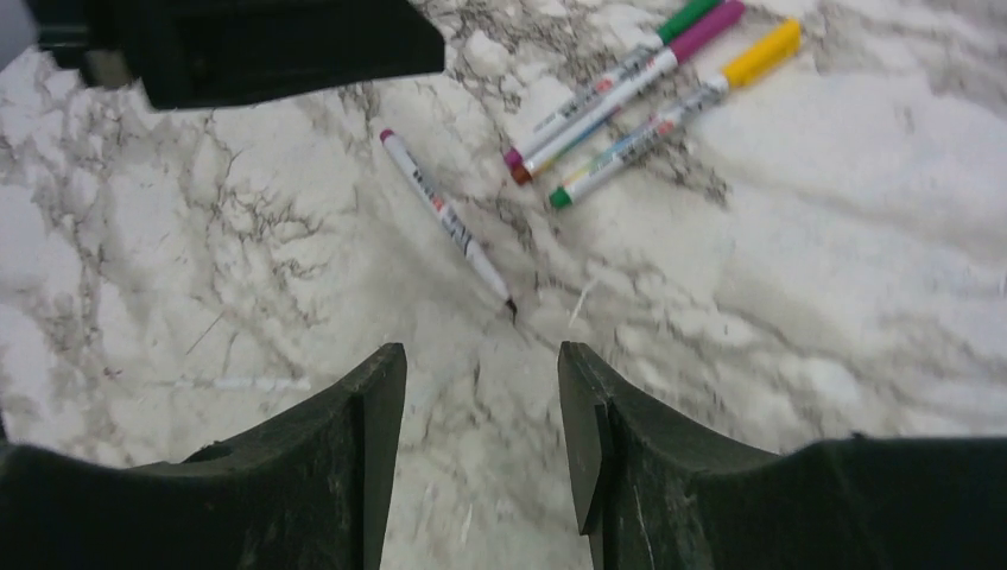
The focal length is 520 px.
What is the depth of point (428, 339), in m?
0.249
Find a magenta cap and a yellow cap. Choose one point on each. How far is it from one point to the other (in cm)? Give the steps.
Magenta cap: pixel (694, 36), depth ≈ 25.2 cm
Yellow cap: pixel (778, 46), depth ≈ 23.8 cm
Offset in the image plane ≈ 3.7 cm
Depth offset = 25.2 − 23.8 = 1.4 cm
Distance = √(offset in the image plane² + depth offset²) = √(3.7² + 1.4²) = 4.0 cm
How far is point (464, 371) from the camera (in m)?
0.239
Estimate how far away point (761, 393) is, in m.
0.201
